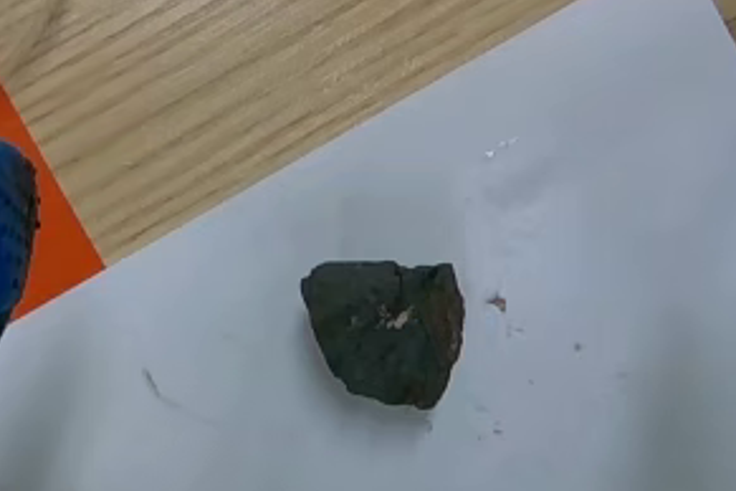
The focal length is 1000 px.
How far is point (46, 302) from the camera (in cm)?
16.3
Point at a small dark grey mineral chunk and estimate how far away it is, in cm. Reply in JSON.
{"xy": [385, 320], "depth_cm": 15.0}
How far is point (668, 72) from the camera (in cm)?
17.5
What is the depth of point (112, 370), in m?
0.163
